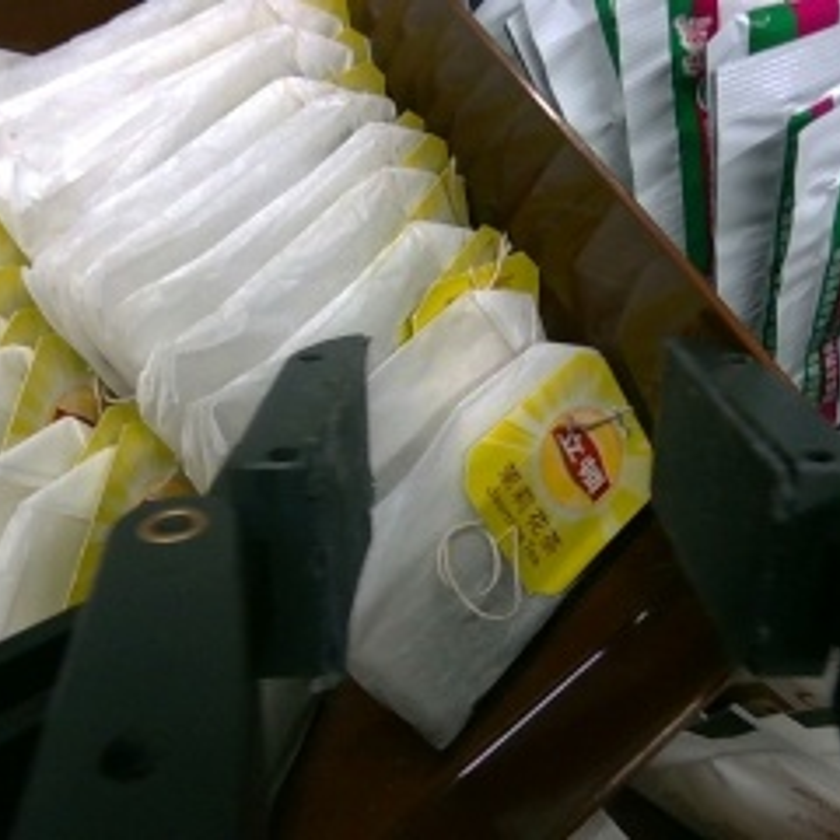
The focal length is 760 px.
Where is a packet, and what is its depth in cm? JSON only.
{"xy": [519, 491], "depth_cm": 11.0}
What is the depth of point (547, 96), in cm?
11.0
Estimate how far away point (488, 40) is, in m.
0.103
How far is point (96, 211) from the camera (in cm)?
9.7
